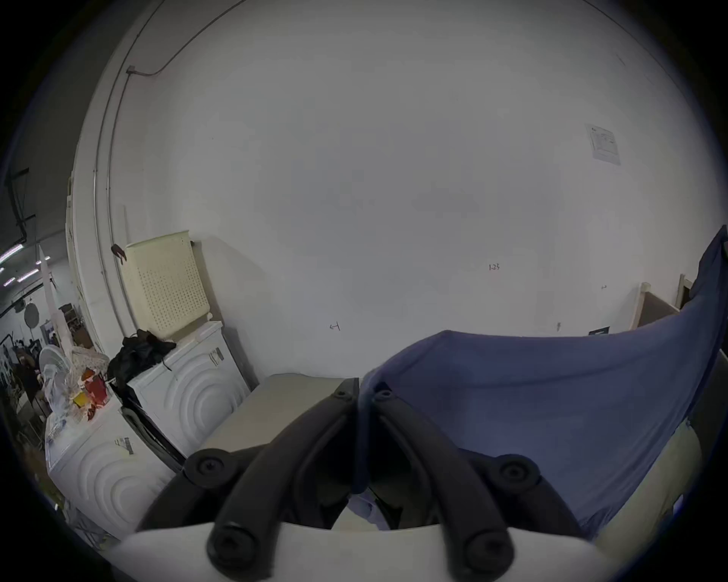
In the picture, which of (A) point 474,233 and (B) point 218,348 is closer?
(A) point 474,233

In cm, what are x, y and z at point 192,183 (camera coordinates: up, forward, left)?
(60.2, 83.7, 95.4)

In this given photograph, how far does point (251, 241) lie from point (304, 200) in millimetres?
326

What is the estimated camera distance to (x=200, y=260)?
0.974 m

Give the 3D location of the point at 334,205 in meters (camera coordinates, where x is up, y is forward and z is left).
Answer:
(0.313, 0.736, 0.108)

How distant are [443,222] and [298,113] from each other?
70.9cm

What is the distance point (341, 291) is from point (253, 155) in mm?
719

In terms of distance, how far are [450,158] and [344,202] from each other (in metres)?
0.404

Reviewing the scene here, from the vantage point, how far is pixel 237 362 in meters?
1.161

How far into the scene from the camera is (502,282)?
0.683 meters

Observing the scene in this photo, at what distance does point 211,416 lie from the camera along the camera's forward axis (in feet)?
2.448

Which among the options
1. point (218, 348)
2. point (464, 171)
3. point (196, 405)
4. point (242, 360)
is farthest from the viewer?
point (242, 360)

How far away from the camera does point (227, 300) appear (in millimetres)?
1014

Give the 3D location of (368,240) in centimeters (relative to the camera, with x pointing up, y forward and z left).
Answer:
(18.3, 75.1, -1.5)

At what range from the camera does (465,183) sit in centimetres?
60.9

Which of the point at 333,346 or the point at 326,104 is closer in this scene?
the point at 326,104

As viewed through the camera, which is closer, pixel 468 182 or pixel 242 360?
pixel 468 182

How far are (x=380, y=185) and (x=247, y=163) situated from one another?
0.606 m

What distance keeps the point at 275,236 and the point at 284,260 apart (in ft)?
0.361

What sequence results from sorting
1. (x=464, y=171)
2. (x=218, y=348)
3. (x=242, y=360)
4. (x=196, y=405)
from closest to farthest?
(x=464, y=171), (x=196, y=405), (x=218, y=348), (x=242, y=360)

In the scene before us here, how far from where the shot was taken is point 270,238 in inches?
32.92

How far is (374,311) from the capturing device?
2.744 ft

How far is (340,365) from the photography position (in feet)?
3.166
